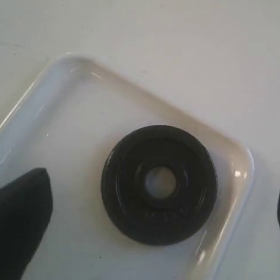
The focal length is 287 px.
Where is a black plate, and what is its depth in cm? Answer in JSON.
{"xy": [158, 184], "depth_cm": 23.3}
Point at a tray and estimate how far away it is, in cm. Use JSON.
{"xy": [75, 116], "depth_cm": 24.9}
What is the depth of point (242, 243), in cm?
23.9
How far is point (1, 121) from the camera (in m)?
0.24
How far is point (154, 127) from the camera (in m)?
0.24
